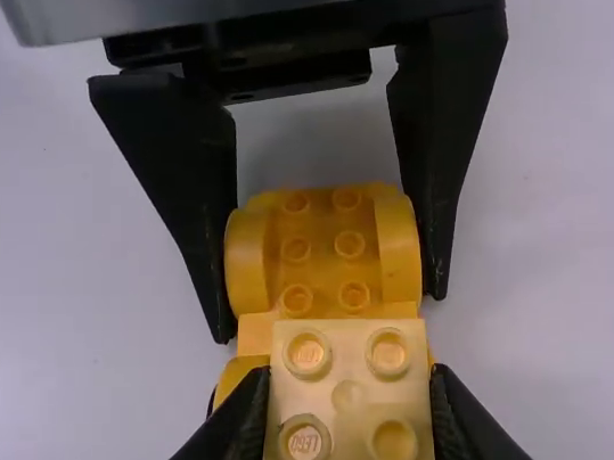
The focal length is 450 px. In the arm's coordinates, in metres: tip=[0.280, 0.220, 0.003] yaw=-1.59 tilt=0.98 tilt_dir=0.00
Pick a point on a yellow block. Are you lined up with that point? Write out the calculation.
Yellow block: pixel (349, 425)
Spot straight below the gripper: (352, 392)
Gap right in the picture ≈ -0.001 m
Gap up in the picture ≈ -0.007 m
Picture right, in the arm's axes = (cos(yaw), sin(yaw)) = (cos(-1.59), sin(-1.59)) = (-0.019, -1.000)
Picture up, in the arm's axes = (-sin(yaw), cos(yaw)) = (1.000, -0.019)
Move = gap right × picture right + gap up × picture up = -0.001 × (-0.019, -1.000) + (-0.007) × (1.000, -0.019) = (-0.007, 0.001) m
Goal = tip + move = (0.280, 0.220) + (-0.007, 0.001) = (0.273, 0.221) m
Distance to move = √((-0.007)² + 0.001²) = 0.007 m
Lined up (within 0.02 m)? 0.007 < 0.02, so yes
